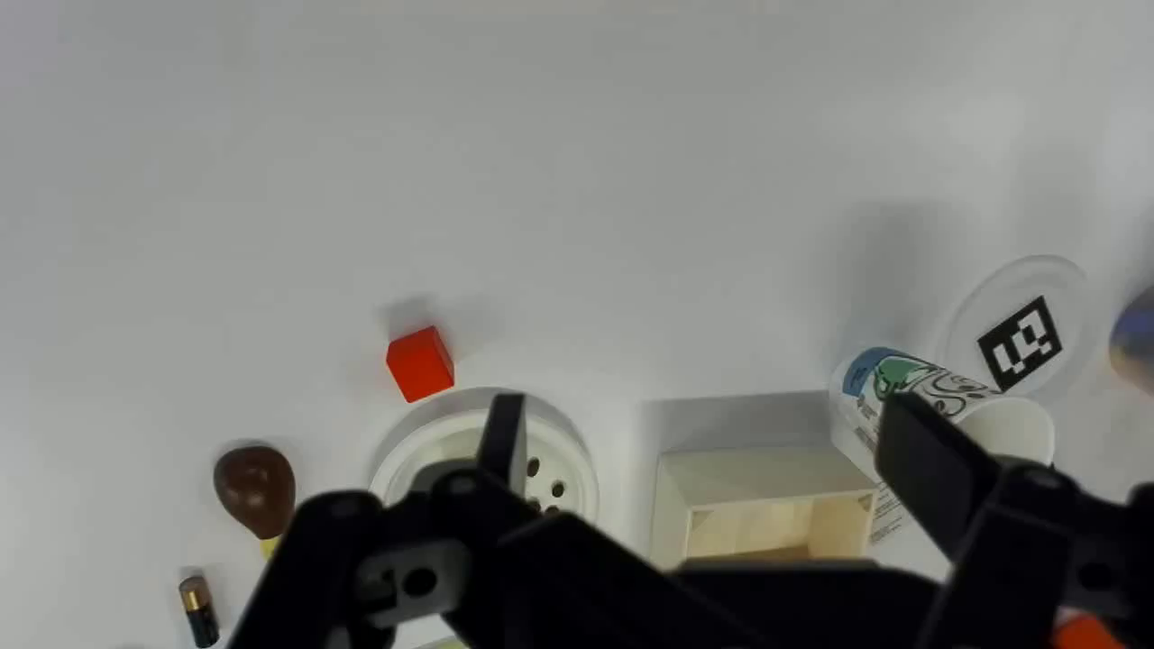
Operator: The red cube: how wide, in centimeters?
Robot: 3.2 cm
